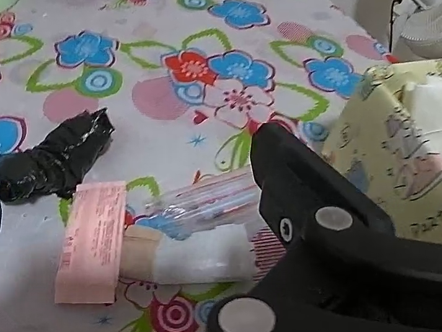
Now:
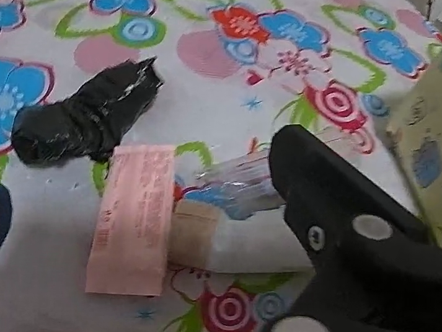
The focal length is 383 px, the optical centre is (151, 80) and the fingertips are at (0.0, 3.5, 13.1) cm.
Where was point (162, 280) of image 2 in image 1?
[114, 291]
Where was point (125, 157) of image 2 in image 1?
[84, 193]
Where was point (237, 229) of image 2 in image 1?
[178, 248]
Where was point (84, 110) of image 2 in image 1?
[48, 156]
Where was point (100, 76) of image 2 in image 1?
[62, 126]
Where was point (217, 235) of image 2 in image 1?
[160, 253]
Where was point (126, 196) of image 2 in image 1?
[85, 225]
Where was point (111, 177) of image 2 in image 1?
[73, 210]
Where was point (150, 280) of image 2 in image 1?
[105, 291]
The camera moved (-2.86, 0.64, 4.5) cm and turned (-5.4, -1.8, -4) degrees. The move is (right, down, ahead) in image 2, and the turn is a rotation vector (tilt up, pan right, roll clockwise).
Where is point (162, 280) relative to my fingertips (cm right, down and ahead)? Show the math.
Match in image 1: (114, 291)
Lens distortion: too large to triangulate
Estimated depth ~ 16.8 cm
Right of the camera ~ 0.5 cm
Down from the camera ~ 9.7 cm
Offset = (right, down, depth) - fingertips = (0.5, 9.7, 16.8) - (0.0, 3.5, 13.1) = (0.5, 6.2, 3.7) cm
Between the fingers? no
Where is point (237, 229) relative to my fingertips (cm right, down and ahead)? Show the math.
Match in image 1: (178, 248)
Lens distortion: too large to triangulate
Estimated depth ~ 18.3 cm
Right of the camera ~ 4.4 cm
Down from the camera ~ 7.7 cm
Offset = (right, down, depth) - fingertips = (4.4, 7.7, 18.3) - (0.0, 3.5, 13.1) = (4.4, 4.2, 5.2) cm
Between the fingers? no
